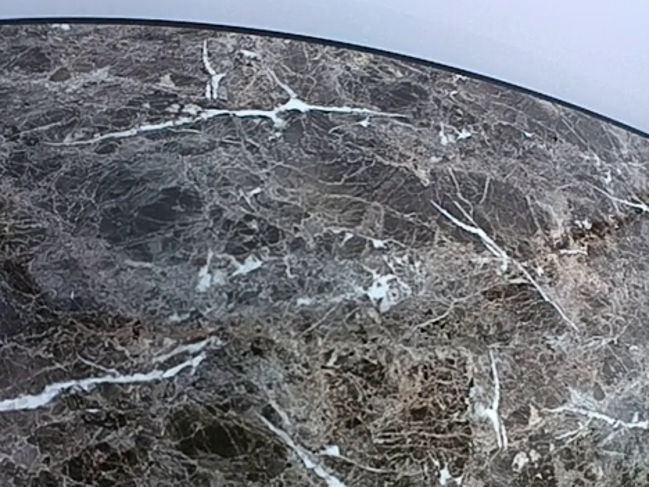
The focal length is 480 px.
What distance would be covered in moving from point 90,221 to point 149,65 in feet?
0.486

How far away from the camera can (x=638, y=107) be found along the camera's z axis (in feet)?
1.923

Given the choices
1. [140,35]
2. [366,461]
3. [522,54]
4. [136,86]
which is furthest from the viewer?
[522,54]

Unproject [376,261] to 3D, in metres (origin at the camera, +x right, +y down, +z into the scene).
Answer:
(0.036, 0.012, 0.328)

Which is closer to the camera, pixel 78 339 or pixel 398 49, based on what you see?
pixel 78 339

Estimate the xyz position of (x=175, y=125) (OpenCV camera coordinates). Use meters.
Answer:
(-0.106, -0.086, 0.326)

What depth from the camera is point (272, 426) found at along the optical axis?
0.254 m

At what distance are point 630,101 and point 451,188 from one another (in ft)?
1.384

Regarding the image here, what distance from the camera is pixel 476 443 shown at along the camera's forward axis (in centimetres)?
29.1

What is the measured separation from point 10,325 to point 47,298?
0.091ft

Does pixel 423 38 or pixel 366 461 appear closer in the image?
pixel 366 461

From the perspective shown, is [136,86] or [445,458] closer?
[445,458]

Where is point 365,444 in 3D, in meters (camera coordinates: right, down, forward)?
(0.026, 0.119, 0.267)

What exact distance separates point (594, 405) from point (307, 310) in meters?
0.260

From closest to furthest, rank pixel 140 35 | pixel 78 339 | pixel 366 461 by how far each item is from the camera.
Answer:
pixel 78 339
pixel 366 461
pixel 140 35

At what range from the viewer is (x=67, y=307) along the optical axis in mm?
244

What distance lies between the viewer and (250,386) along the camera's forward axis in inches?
10.27

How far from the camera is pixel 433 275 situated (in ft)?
1.114

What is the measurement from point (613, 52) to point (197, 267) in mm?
553

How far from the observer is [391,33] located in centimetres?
45.5

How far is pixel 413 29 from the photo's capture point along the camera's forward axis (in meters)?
0.454

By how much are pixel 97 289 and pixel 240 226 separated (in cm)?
10.0

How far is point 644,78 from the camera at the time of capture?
21.02 inches
